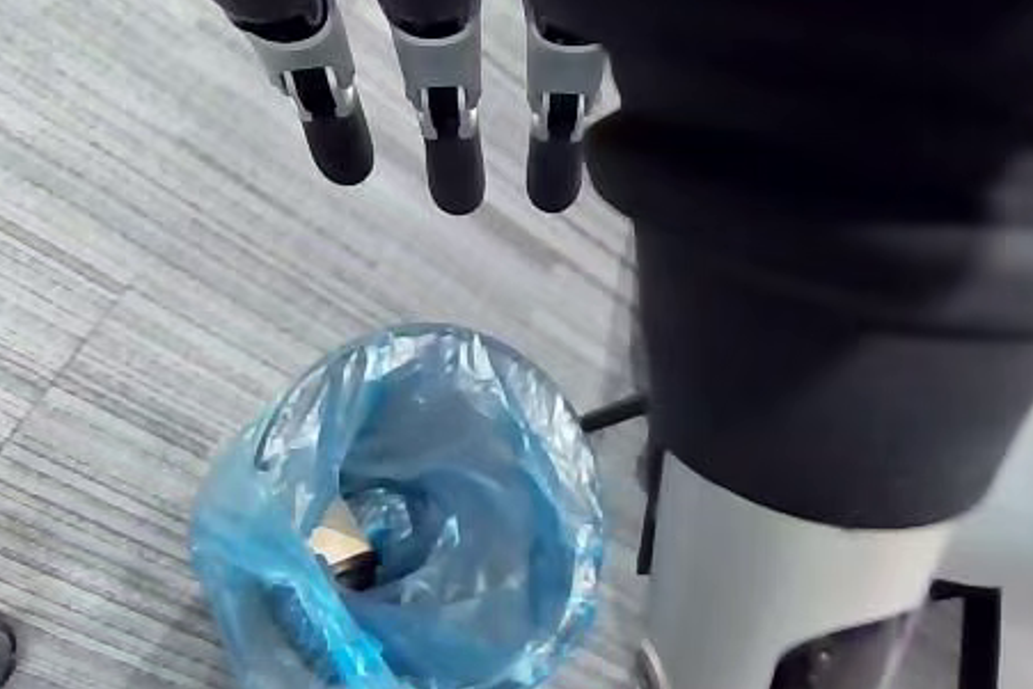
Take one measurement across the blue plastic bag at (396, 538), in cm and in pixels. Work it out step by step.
Real span: about 22.1 cm
Edges: (274, 405), (531, 686)
Apparent span = sqrt((531 - 274)^2 + (686 - 405)^2) = 381 px
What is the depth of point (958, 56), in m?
0.045
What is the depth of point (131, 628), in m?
0.508
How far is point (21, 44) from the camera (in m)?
0.576
